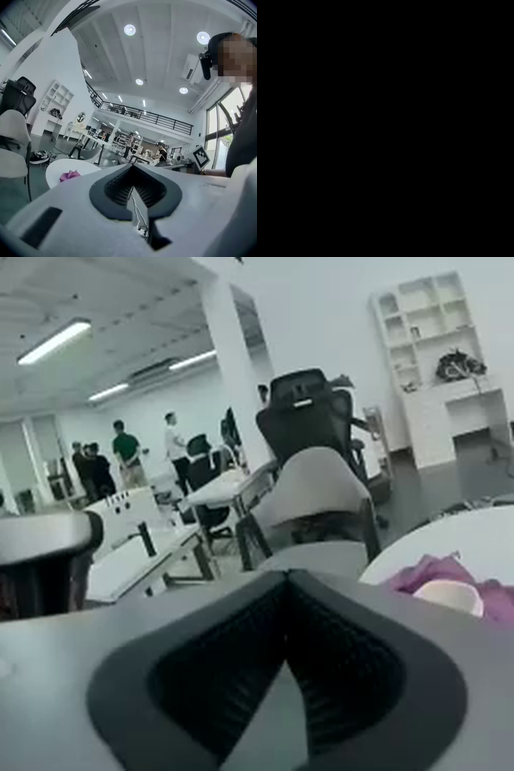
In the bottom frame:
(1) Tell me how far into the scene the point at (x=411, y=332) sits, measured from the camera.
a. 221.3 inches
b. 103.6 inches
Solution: b
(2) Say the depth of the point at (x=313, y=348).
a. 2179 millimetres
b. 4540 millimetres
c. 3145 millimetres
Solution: c
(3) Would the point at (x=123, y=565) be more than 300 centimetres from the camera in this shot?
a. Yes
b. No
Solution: b
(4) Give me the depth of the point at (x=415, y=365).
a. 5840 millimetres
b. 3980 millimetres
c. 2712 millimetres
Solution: c
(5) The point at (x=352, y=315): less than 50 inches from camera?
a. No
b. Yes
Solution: a
